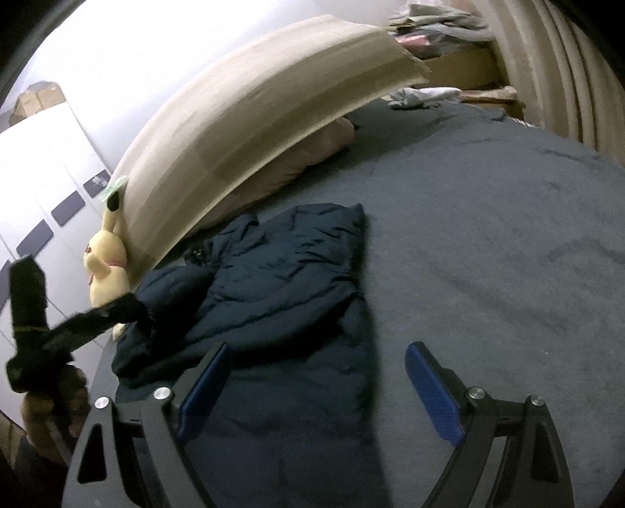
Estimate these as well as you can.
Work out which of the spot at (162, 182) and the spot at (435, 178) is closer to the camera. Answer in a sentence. The spot at (435, 178) is nearer.
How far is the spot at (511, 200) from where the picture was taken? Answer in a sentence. That's 21.1 cm.
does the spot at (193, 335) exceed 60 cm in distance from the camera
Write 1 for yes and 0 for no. 0
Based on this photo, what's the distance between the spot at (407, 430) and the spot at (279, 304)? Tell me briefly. Close to 15.9 cm.
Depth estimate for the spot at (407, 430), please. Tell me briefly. Maybe 12.9 cm.
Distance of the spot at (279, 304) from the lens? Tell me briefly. About 22.8 cm from the camera.
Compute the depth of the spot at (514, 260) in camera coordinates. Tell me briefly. Looks like 16.8 cm.
